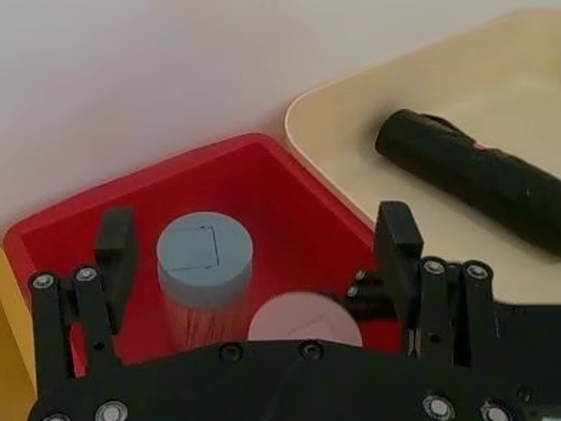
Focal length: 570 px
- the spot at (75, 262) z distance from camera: 13.6 in
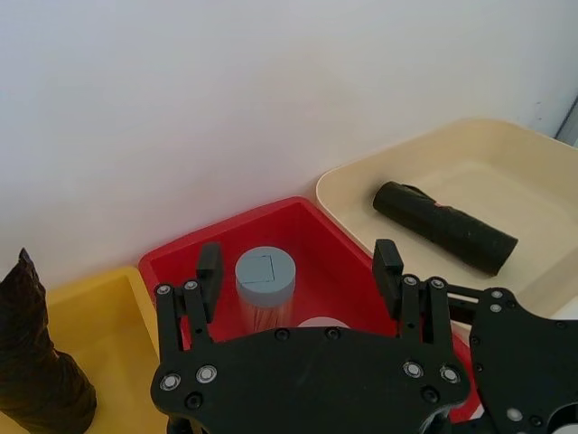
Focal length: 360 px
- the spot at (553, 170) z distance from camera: 19.2 in
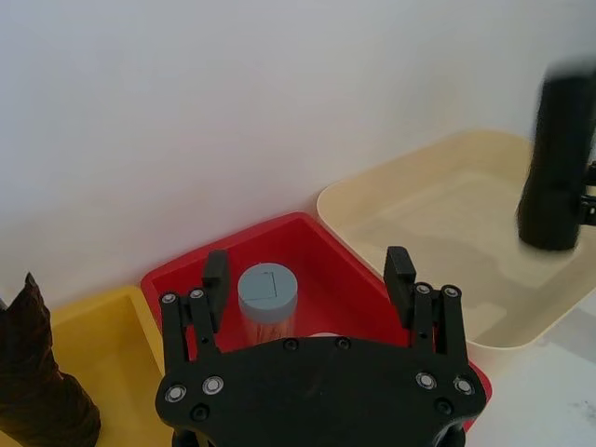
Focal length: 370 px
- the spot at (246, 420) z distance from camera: 3.6 in
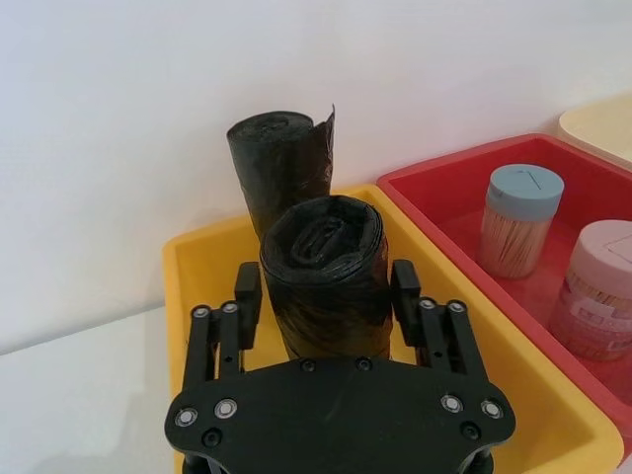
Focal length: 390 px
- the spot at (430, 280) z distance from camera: 10.4 in
